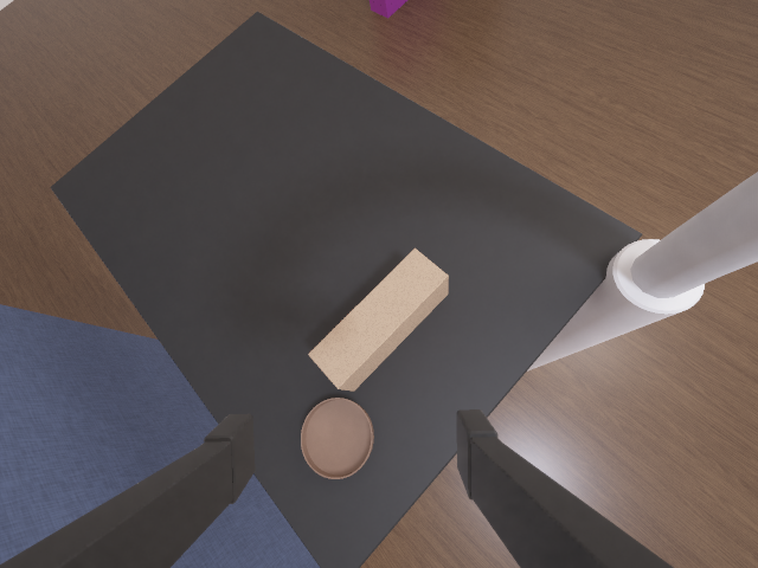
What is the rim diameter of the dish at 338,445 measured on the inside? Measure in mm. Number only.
83
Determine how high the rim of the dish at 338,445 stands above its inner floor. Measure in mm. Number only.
11
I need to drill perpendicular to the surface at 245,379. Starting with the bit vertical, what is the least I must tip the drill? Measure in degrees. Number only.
0
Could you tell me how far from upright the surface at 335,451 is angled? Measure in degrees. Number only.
90
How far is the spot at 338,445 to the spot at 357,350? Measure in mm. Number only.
125
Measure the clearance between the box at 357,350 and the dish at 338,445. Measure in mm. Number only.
10
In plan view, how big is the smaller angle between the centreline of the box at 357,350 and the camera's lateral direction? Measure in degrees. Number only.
44
